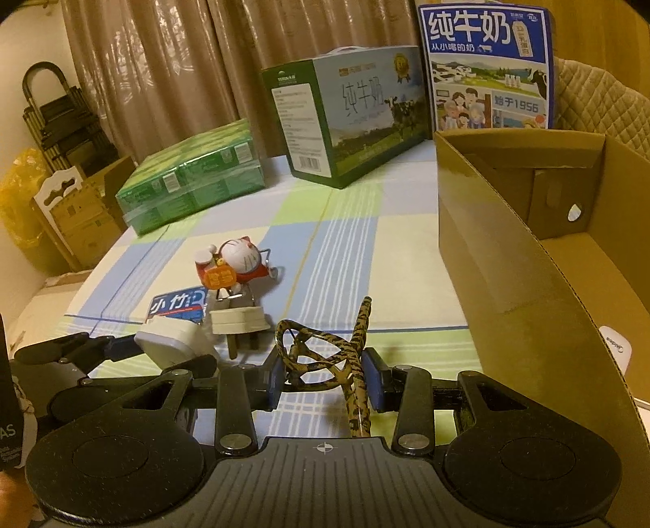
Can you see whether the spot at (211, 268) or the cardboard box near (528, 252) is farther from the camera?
spot at (211, 268)
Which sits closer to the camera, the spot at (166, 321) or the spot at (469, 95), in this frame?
spot at (166, 321)
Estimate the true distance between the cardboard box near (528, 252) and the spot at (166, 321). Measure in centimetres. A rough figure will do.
24
